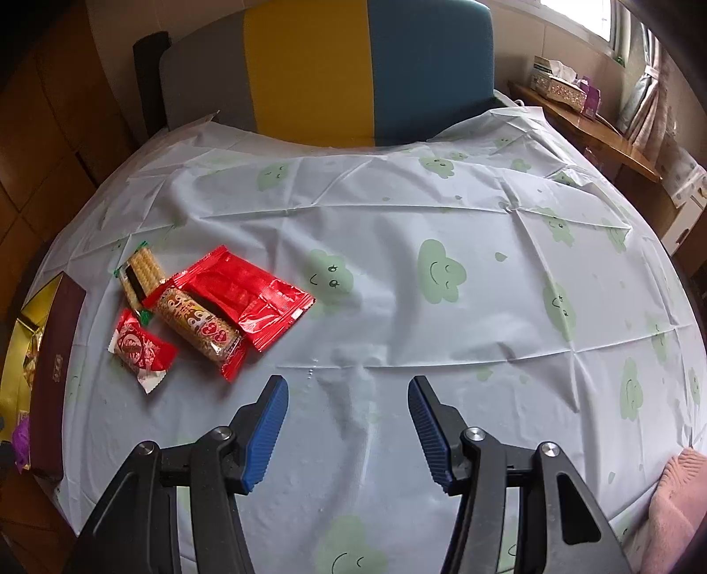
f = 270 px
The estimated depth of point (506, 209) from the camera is 0.255 m.
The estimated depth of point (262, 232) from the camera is 0.258 m.
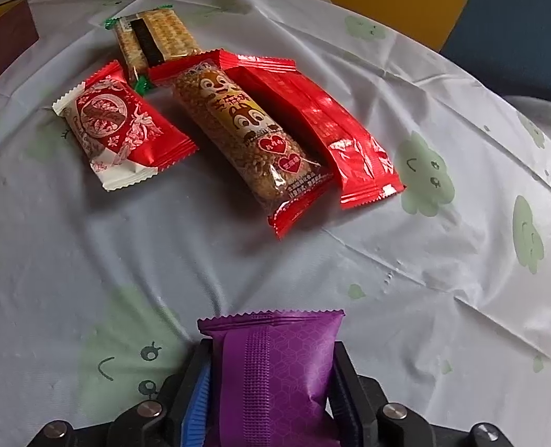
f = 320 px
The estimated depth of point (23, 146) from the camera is 0.145 m.
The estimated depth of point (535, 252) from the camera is 0.177 m.
